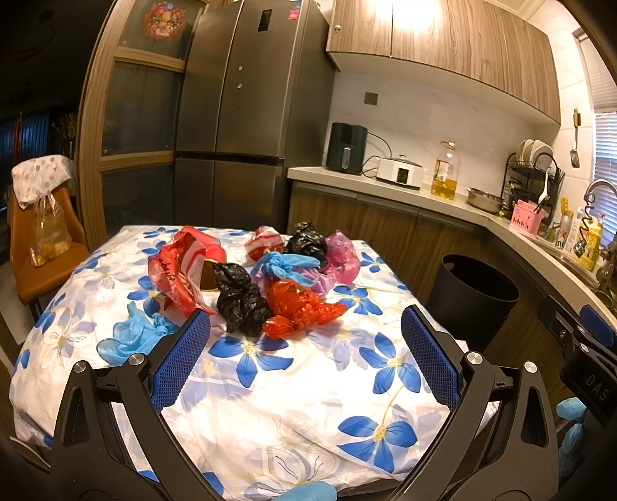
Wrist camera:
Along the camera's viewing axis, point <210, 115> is 101 cm out.
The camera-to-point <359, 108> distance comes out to 138 cm.
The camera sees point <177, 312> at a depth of 25 cm.
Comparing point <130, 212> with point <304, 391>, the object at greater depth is point <130, 212>.
